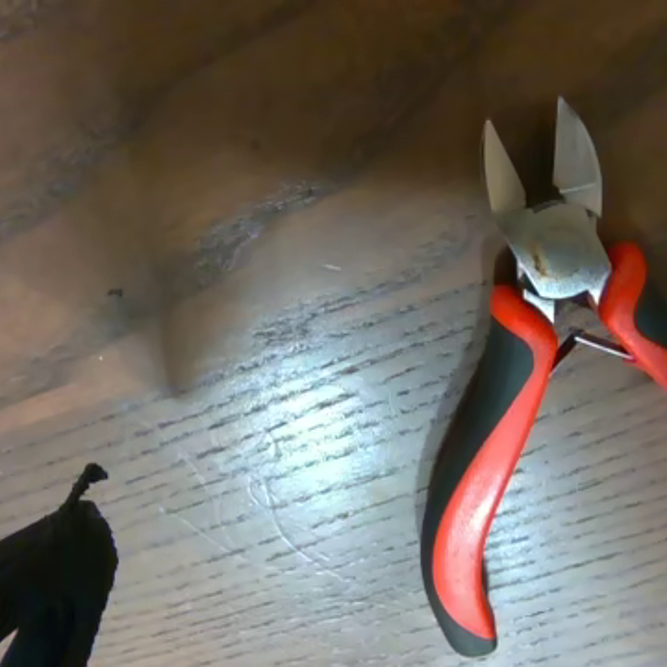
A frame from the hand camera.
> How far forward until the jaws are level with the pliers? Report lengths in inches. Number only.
0.6
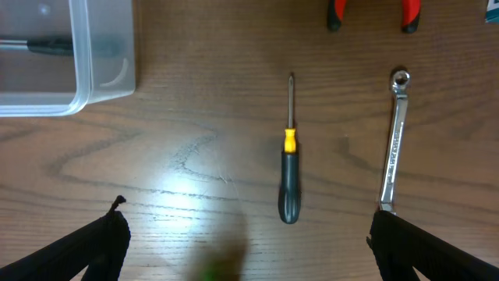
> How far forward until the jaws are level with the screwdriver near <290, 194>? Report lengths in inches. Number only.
5.3
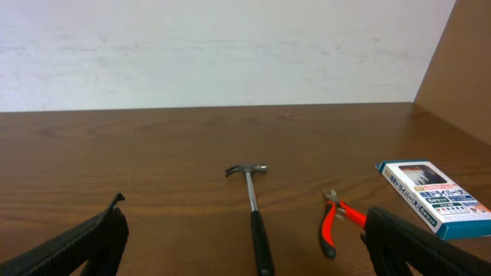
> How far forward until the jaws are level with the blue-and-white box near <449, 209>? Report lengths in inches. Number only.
6.7
